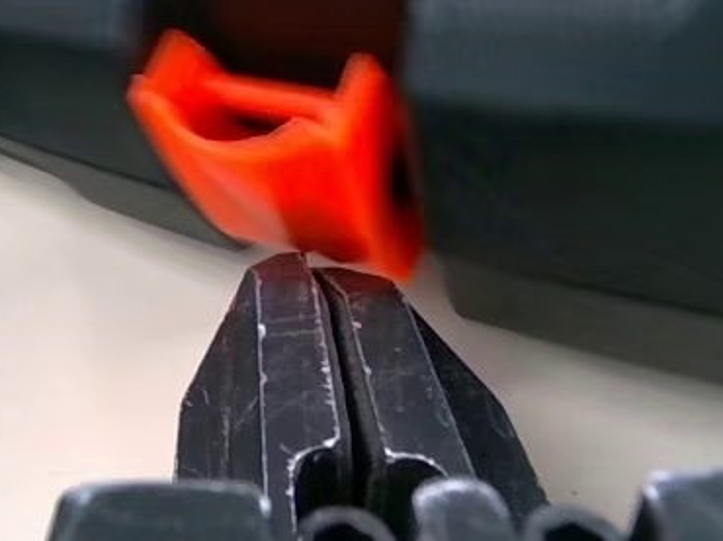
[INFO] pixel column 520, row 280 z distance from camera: 8.7 cm
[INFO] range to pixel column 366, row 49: 7.5 cm
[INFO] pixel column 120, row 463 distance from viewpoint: 11.8 cm
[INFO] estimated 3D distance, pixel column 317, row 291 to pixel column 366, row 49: 2.5 cm
